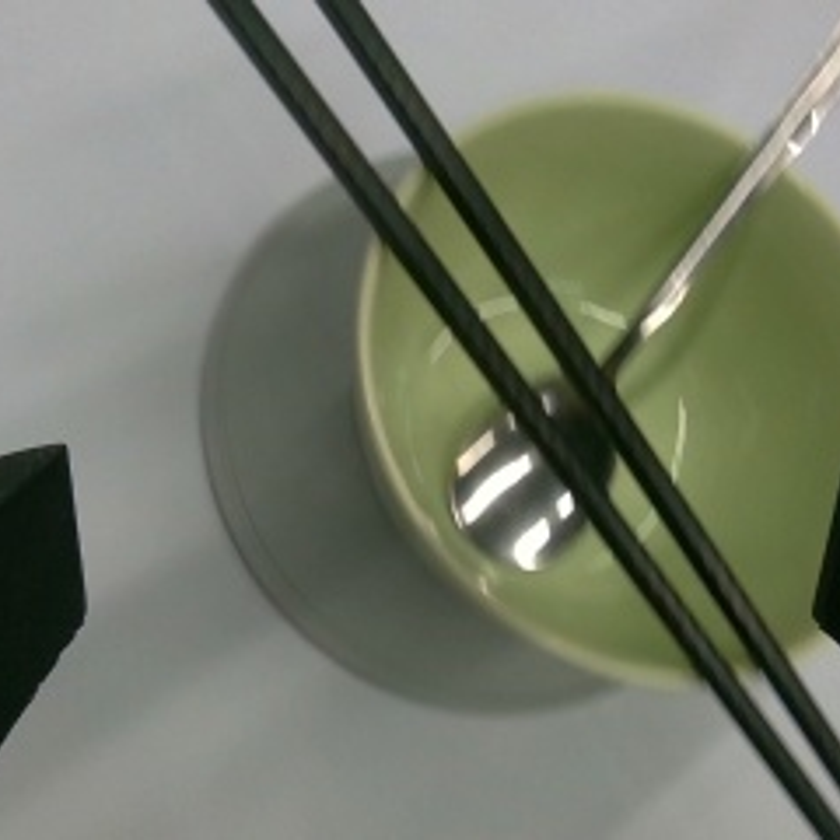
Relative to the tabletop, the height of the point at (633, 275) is 3 cm.
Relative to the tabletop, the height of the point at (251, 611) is 0 cm.
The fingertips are 9 cm off the tabletop.
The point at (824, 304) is 6 cm above the tabletop.
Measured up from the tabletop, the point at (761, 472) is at 3 cm.
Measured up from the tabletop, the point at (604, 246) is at 3 cm.
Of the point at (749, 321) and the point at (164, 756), the point at (164, 756) is lower.
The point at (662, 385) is 2 cm above the tabletop.
